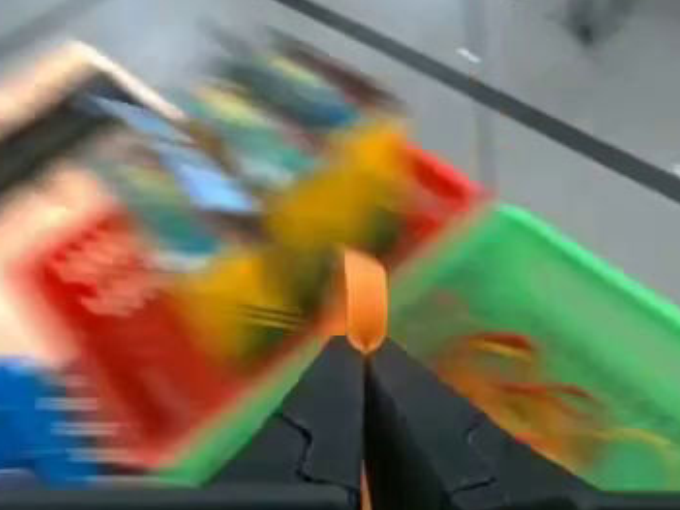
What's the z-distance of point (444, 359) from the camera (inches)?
About 9.2 in.
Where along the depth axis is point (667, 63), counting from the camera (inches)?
About 70.3 in.
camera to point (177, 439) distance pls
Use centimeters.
About 19.5 cm.
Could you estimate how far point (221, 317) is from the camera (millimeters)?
About 190 mm.
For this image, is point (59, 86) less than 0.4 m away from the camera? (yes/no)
No.
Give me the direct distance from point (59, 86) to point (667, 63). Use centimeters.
About 169.8 cm.
